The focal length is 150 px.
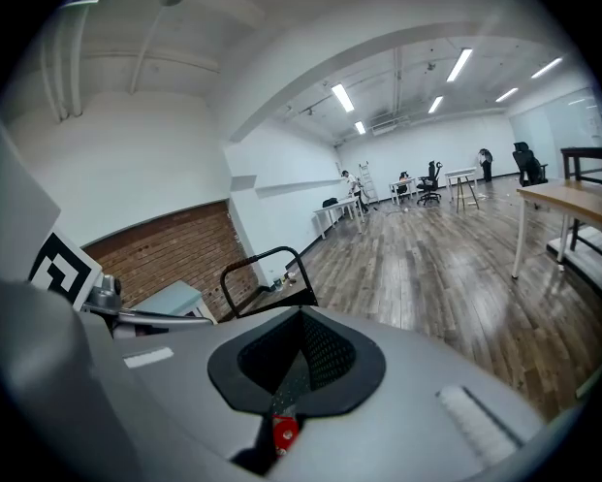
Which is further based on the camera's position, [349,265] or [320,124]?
[320,124]

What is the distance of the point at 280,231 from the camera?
248.6 centimetres

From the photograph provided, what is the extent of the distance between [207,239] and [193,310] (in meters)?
1.02

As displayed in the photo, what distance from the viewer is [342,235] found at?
3.30 m

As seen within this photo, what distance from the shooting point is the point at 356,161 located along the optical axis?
17.353ft

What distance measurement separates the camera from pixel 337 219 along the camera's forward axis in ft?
15.57

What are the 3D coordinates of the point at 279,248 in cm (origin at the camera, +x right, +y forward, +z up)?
(-12.5, 84.3, -4.6)

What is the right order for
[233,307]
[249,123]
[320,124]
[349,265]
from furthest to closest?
[320,124], [349,265], [249,123], [233,307]

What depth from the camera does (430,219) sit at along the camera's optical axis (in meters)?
2.24

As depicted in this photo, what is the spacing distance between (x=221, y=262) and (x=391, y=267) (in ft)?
6.65

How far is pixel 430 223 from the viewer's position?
2114 mm

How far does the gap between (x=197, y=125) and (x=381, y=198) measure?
6107 mm

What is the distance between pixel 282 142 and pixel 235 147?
1.57 m

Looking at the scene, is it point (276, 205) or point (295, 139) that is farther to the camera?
point (295, 139)

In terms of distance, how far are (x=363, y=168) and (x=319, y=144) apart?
6.985 ft

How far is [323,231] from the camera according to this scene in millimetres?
3562

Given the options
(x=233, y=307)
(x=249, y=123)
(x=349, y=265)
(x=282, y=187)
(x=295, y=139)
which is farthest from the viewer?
(x=295, y=139)

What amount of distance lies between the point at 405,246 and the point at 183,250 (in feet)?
9.12

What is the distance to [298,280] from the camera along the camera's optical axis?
2.04 m

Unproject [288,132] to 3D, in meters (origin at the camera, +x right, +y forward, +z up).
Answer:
(-0.306, 2.976, 2.604)

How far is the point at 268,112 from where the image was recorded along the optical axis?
1223mm

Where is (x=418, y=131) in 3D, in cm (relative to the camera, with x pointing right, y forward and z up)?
(425.3, 357.4, 392.2)

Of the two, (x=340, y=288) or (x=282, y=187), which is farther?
(x=282, y=187)
